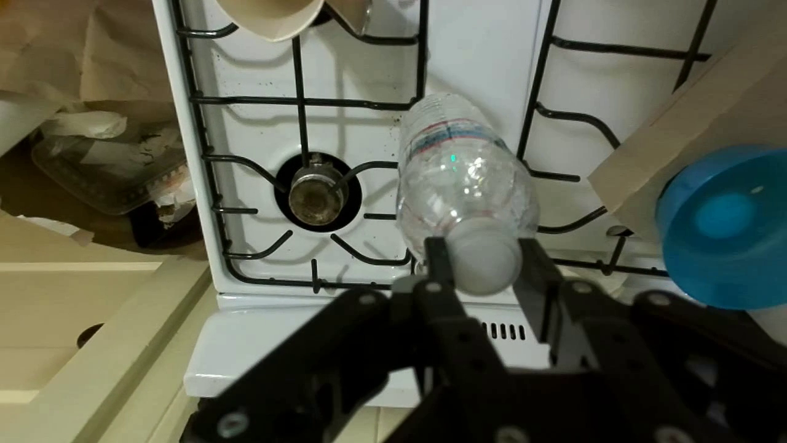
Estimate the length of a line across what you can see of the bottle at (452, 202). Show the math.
True span ≈ 5.9 cm
Endpoints: (405, 241), (512, 153)
Apparent span = √((512 - 405)² + (241 - 153)²) = 139 px
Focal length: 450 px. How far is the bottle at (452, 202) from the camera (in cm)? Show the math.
Distance = focal length × true span / apparent span = 450 × 5.9 / 139 = 19.1 cm
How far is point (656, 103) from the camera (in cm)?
41.9
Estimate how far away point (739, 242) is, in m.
0.340
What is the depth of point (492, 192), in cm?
17.7
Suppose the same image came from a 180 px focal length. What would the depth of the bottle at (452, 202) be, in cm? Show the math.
Distance = focal length × true span / apparent span = 180 × 5.9 / 139 = 7.6 cm
